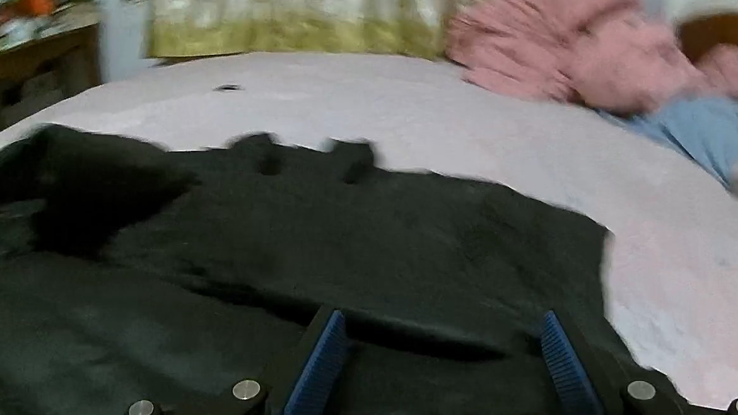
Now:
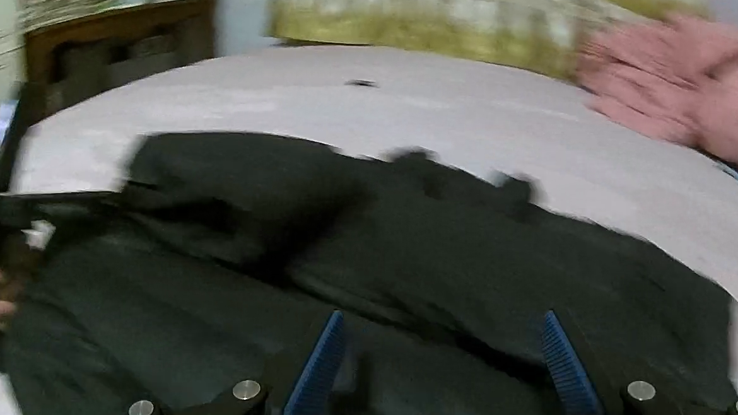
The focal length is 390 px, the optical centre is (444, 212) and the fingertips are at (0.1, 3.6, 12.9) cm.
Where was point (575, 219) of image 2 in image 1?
[413, 173]
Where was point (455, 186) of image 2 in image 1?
[289, 161]
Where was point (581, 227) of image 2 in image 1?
[419, 179]
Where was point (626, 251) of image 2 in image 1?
[473, 197]
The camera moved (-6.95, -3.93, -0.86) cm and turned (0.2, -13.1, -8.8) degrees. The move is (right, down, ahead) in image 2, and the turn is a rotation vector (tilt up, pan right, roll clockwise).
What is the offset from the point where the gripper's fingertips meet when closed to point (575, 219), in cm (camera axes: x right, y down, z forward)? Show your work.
Same point in image 1: (413, 173)
Lens distortion: too large to triangulate
Depth: about 36.0 cm
Right of the camera: about 12.6 cm
Down from the camera: about 0.7 cm
Offset = (right, down, depth) - fingertips = (12.6, 0.7, 36.0) - (0.1, 3.6, 12.9) = (12.5, -2.9, 23.1) cm
Would closing now pinch that exact spot? no
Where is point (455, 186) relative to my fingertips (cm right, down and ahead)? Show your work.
Same point in image 1: (289, 161)
Lens distortion: too large to triangulate
Depth: about 39.1 cm
Right of the camera = (x - centre x) * depth / focal length = (455 - 444) * 39.1 / 390 = 1.1 cm
Down from the camera = (y - centre y) * depth / focal length = (186 - 212) * 39.1 / 390 = -2.6 cm
Offset = (right, down, depth) - fingertips = (1.1, -2.6, 39.1) - (0.1, 3.6, 12.9) = (1.0, -6.2, 26.2) cm
Would closing now pinch that exact spot? no
